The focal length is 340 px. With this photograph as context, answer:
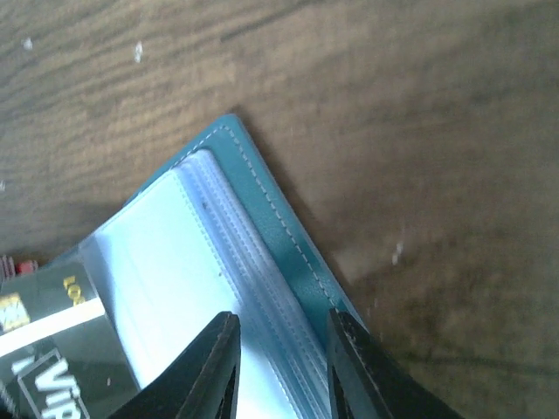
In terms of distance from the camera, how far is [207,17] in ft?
0.380

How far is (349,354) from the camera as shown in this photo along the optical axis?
7.1cm

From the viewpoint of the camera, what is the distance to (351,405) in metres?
0.073

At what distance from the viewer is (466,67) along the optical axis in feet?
0.271

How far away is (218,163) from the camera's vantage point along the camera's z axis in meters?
0.108

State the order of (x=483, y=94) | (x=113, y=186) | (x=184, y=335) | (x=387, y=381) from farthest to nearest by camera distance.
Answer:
(x=113, y=186) > (x=184, y=335) > (x=483, y=94) > (x=387, y=381)

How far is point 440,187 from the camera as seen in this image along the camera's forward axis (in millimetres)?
87

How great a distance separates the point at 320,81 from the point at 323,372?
0.083 metres

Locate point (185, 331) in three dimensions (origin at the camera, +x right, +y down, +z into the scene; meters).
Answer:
(-0.029, 0.039, 0.108)

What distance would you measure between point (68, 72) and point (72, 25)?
0.066 ft

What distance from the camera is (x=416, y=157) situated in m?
0.089

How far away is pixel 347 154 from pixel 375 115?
13 millimetres

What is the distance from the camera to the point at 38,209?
0.165 m

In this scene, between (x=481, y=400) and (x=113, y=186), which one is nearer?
(x=481, y=400)

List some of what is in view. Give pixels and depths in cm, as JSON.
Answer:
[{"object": "dark lettered card", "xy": [44, 349], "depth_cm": 11.4}]

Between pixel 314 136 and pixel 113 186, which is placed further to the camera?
pixel 113 186

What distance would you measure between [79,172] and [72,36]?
0.196ft

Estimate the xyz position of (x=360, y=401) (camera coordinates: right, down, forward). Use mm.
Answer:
(16, 37, 65)
